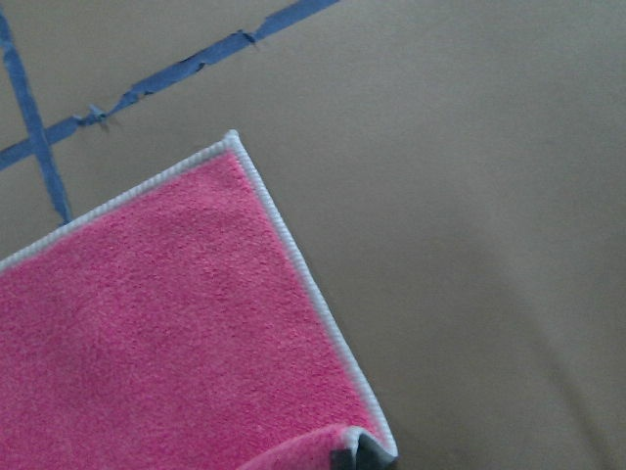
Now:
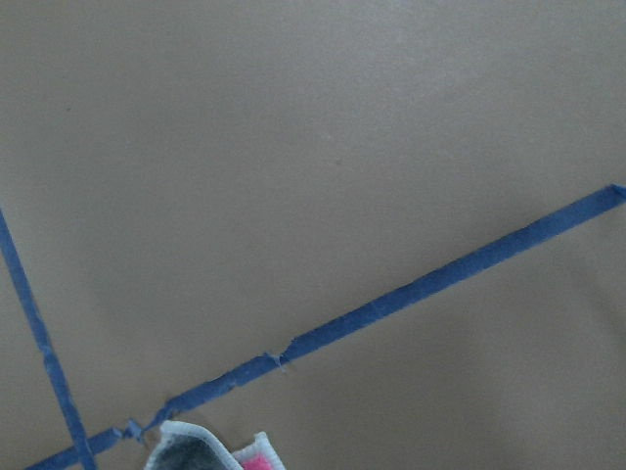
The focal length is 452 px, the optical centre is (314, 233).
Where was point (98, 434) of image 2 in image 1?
[56, 123]
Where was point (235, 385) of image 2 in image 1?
[206, 63]
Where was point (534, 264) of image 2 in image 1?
out of view
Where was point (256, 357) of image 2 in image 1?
[230, 35]
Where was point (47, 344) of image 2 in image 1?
[8, 39]
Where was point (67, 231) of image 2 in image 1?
out of view
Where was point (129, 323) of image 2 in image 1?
[99, 13]
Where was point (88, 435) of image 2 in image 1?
[45, 125]
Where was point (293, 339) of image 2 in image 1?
[269, 17]
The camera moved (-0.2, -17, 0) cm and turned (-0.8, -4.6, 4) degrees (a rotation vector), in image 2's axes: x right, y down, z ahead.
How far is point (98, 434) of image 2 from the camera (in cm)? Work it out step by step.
Match in image 1: (56, 123)
Lens distortion: small
With the camera's turn undone = (56, 123) rotated by (0.8, 4.6, -4) degrees = (95, 137)
Shift in y = 137 - 434 = -297 px
Pixels from centre = 137 - 233 = -96 px
Depth = (focal length · move down - pixels from centre · move ahead) / shift = (452 · (-17) - (-96) · 0) / (-297) = (-7684 - 0) / (-297) = -7684 / (-297) = 25.9 cm
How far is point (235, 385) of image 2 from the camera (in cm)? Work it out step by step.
Match in image 1: (206, 63)
Lens distortion: small
With the camera's turn undone = (206, 63) rotated by (0.8, 4.6, -4) degrees = (232, 65)
Shift in y = 65 - 385 = -320 px
Pixels from centre = 65 - 233 = -168 px
Depth = (focal length · move down - pixels from centre · move ahead) / shift = (452 · (-17) - (-168) · 0) / (-320) = (-7684 - 0) / (-320) = -7684 / (-320) = 24.0 cm
